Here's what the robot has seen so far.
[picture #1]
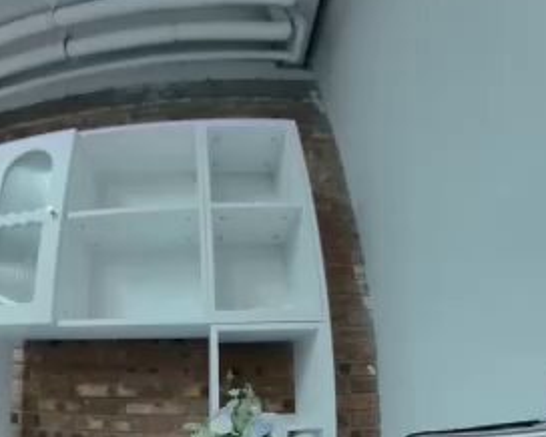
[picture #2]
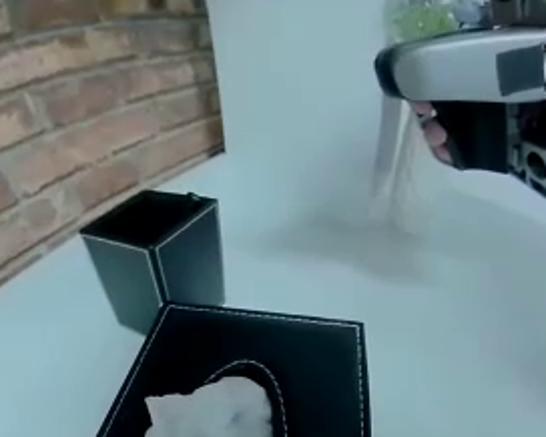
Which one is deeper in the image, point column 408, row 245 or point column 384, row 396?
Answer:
Point column 408, row 245 is farther.
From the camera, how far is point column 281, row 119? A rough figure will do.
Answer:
Looks like 45 centimetres.
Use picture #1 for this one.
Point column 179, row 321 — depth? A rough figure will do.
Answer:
Approximately 65 centimetres.
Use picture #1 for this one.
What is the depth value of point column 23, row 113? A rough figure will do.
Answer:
Estimated at 130 centimetres.
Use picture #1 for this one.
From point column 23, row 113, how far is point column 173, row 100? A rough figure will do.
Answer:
roughly 80 centimetres
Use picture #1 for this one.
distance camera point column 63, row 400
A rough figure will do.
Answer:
70 centimetres.
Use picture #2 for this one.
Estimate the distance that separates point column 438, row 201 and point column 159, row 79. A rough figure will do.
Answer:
approx 42 centimetres
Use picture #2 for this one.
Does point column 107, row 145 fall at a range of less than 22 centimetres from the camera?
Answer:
No.
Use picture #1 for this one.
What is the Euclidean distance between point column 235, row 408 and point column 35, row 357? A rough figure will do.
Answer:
I get 77 centimetres.
